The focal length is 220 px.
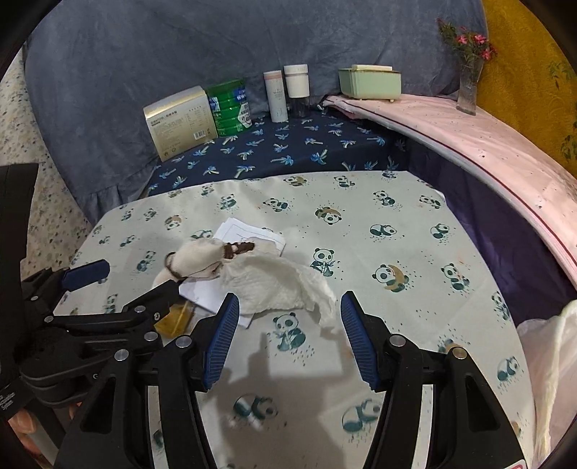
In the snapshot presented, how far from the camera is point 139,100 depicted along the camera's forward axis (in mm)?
474

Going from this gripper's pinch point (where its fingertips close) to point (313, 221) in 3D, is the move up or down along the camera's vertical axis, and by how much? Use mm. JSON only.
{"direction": "up", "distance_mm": 63}

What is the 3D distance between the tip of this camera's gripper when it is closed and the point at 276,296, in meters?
0.055

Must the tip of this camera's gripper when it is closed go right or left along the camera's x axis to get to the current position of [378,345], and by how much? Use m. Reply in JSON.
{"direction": "right", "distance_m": 0.033}

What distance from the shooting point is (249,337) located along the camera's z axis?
0.581 ft

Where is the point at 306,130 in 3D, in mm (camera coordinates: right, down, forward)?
(49, -327, 596)

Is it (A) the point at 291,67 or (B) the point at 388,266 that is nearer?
(B) the point at 388,266

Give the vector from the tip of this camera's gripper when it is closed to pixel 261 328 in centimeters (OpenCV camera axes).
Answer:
(-2.5, 3.7, 5.4)

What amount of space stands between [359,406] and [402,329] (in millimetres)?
74

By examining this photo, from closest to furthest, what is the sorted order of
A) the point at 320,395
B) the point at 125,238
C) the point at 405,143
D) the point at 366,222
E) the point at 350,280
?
the point at 320,395 < the point at 350,280 < the point at 366,222 < the point at 125,238 < the point at 405,143

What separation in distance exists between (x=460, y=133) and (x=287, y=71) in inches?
22.18

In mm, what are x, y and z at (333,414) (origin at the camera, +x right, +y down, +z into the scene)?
(32, 124, 124)

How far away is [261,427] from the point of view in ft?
0.398

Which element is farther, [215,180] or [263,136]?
[263,136]

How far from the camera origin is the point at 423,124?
0.384 meters

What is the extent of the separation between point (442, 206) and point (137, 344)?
1.200 feet

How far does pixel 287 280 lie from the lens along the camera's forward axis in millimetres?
178

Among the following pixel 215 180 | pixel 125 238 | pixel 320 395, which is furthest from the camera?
pixel 215 180

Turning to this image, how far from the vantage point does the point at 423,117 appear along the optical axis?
47.1 centimetres

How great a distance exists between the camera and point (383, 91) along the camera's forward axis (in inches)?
21.78

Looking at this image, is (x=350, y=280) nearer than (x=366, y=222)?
Yes

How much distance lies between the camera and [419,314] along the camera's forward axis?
0.169 meters

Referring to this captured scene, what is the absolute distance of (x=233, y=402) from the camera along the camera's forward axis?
13.7 cm

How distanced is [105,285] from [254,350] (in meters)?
0.244

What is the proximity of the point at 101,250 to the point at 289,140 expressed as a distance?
50.9cm

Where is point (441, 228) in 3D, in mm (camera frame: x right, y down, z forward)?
(194, -18, 239)

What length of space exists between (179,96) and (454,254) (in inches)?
30.95
